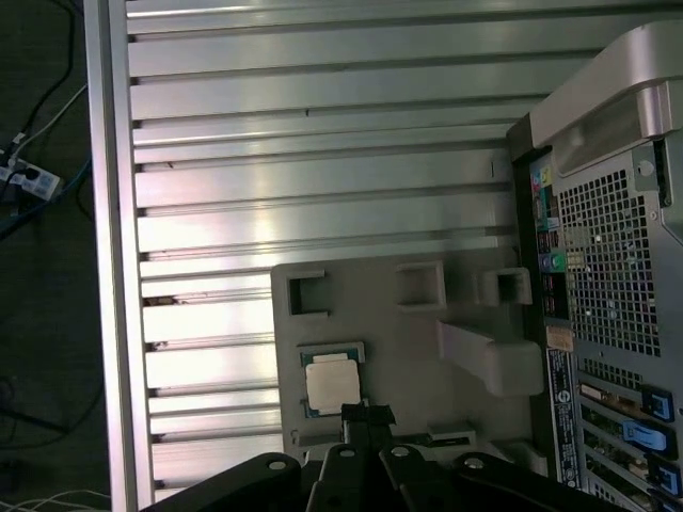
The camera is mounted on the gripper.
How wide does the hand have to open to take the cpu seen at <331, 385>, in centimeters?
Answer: Side to side, the width of the cpu seen at <331, 385> is about 4.4 centimeters.
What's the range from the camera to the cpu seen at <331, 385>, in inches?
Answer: The depth of the cpu seen at <331, 385> is 13.7 inches.
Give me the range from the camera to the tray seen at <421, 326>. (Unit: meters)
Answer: From the lens, the tray seen at <421, 326> is about 0.366 meters away.
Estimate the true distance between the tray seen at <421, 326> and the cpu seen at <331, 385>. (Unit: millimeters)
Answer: The tray seen at <421, 326> and the cpu seen at <331, 385> sit about 92 millimeters from each other.
